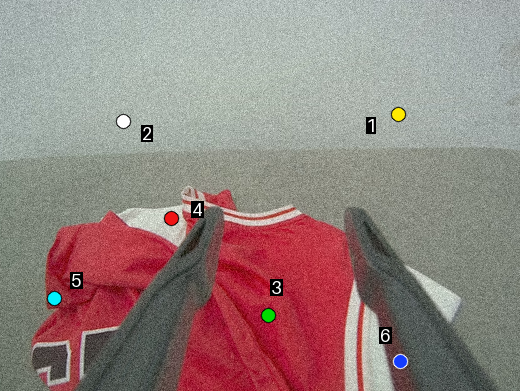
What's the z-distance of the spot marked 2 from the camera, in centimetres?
72.7 centimetres

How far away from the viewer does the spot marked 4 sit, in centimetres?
35.4 centimetres

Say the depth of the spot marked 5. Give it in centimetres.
22.8 centimetres

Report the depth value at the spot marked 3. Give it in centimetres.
21.6 centimetres

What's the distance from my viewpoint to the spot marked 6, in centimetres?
6.3 centimetres

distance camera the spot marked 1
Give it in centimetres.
60.5 centimetres

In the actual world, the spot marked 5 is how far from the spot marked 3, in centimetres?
15.8 centimetres

